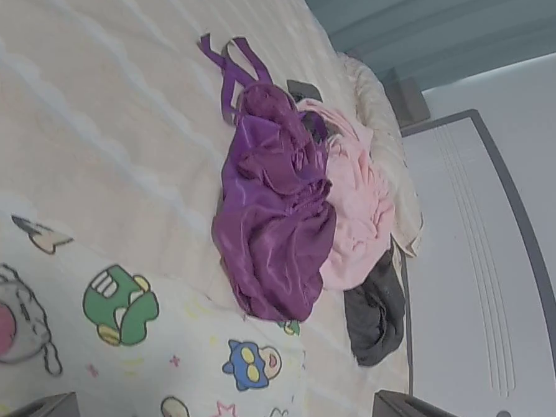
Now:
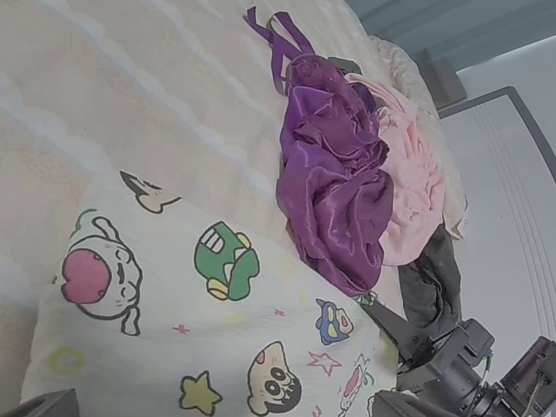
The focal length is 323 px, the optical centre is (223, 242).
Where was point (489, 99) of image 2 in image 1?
[452, 121]
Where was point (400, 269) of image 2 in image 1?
[345, 292]
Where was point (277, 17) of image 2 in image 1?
[234, 41]
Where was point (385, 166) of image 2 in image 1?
[329, 198]
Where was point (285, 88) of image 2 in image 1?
[234, 118]
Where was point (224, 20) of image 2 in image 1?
[175, 49]
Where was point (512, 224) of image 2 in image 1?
[465, 245]
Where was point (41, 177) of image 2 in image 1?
out of view
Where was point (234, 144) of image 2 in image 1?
[169, 183]
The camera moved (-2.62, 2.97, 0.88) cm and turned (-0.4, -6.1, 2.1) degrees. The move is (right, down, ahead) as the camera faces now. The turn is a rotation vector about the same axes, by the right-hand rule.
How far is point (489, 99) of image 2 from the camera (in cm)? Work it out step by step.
Match in image 1: (452, 121)
Lens distortion: too large to triangulate
Depth by eye: about 105.3 cm
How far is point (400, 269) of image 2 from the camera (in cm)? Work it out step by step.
Match in image 1: (345, 292)
Lens distortion: too large to triangulate
Depth by eye: about 49.4 cm
